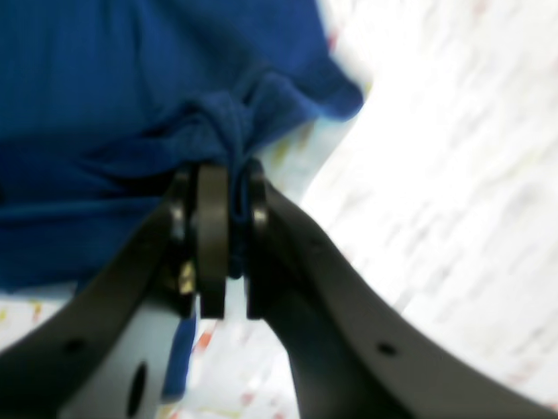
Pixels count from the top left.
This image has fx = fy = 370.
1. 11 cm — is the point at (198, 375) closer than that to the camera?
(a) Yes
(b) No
(b)
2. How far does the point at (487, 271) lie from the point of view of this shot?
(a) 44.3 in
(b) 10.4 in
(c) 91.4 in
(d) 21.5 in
(b)
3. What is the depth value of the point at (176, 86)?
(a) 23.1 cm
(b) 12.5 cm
(a)
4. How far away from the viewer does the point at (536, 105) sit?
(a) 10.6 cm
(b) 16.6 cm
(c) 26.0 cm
(c)
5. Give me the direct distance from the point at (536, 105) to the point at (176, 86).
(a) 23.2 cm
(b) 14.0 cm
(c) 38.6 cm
(a)
